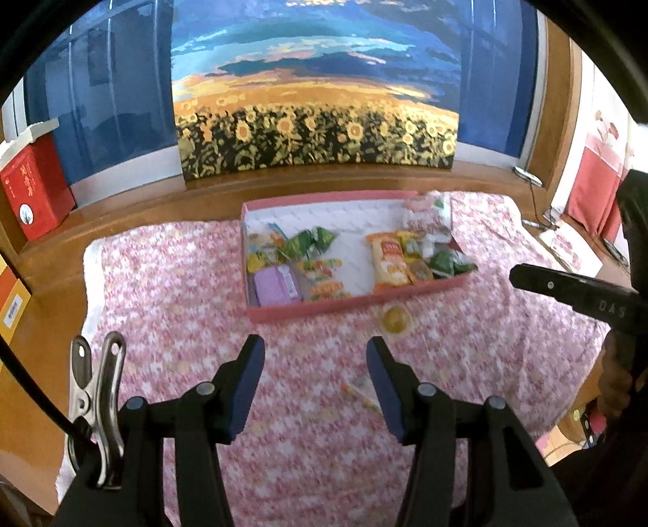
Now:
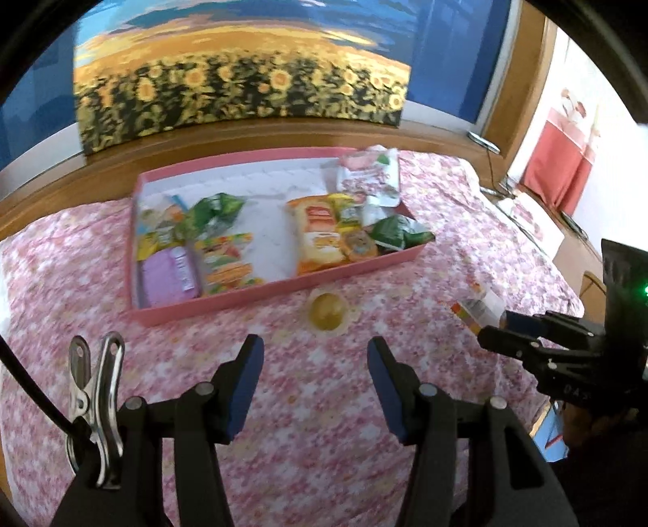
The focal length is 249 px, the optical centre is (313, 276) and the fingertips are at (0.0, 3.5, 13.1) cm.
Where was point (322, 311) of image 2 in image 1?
[392, 319]
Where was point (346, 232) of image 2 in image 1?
[411, 262]
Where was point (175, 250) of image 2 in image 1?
[281, 267]
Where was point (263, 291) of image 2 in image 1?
[349, 302]
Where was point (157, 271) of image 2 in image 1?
[267, 282]
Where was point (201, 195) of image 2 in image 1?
[295, 226]
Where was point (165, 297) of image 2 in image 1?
[275, 301]
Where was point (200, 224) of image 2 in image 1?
[303, 250]
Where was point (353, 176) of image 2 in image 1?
[416, 217]
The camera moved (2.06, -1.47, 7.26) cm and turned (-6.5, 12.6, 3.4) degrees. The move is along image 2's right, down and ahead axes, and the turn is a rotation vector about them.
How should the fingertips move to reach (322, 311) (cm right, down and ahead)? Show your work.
Same point in image 1: (392, 319)
Lens distortion: too large to triangulate
Estimated depth ~ 18.8 cm
Right of the camera = (x - centre x) * depth / focal length = (322 - 313) * 18.8 / 249 = 0.7 cm
Down from the camera = (y - centre y) * depth / focal length = (311 - 276) * 18.8 / 249 = 2.6 cm
Offset = (right, down, depth) - fingertips = (0.7, 2.6, 18.8) - (0.0, 3.5, 13.1) = (0.7, -0.9, 5.7) cm
If I closed now, would that point be between the fingertips? no
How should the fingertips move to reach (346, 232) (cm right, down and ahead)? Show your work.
Same point in image 1: (411, 262)
Lens distortion: small
With the camera's turn undone = (411, 262) rotated by (6.5, -12.6, -3.4) degrees = (351, 231)
Disparity in x = 351 - 346 = 5 px, too small to triangulate
Estimated depth ~ 23.4 cm
Right of the camera = (x - centre x) * depth / focal length = (346 - 313) * 23.4 / 249 = 3.1 cm
Down from the camera = (y - centre y) * depth / focal length = (232 - 276) * 23.4 / 249 = -4.1 cm
Offset = (right, down, depth) - fingertips = (3.1, -4.1, 23.4) - (0.0, 3.5, 13.1) = (3.1, -7.6, 10.3) cm
If I closed now, would that point be between the fingertips? no
